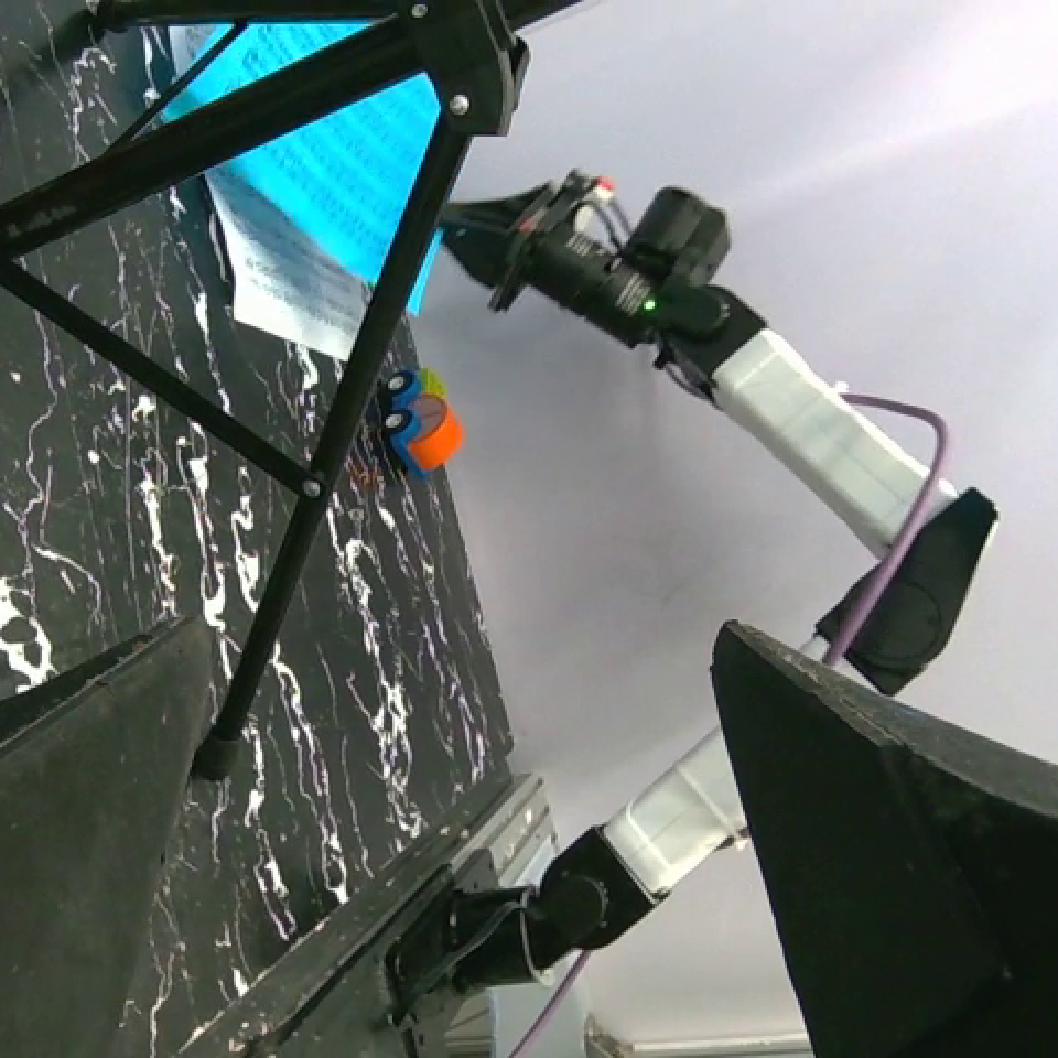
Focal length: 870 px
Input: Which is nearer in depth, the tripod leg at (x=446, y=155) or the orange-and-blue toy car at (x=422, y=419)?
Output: the tripod leg
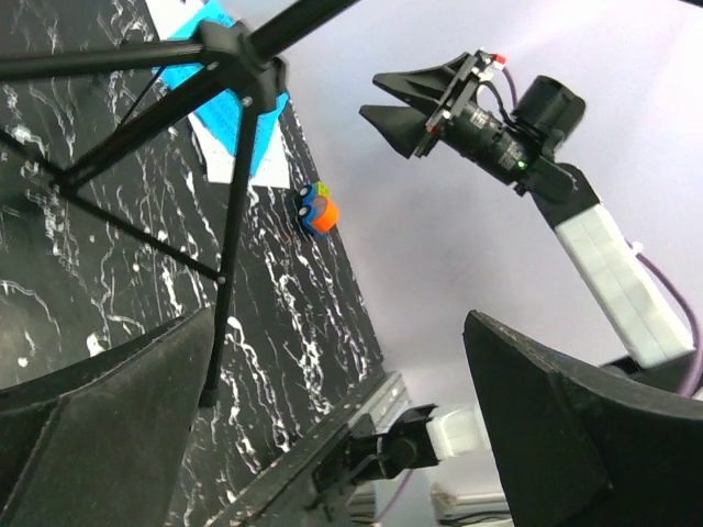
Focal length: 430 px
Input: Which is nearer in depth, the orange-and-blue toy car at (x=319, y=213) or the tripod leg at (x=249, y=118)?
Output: the tripod leg
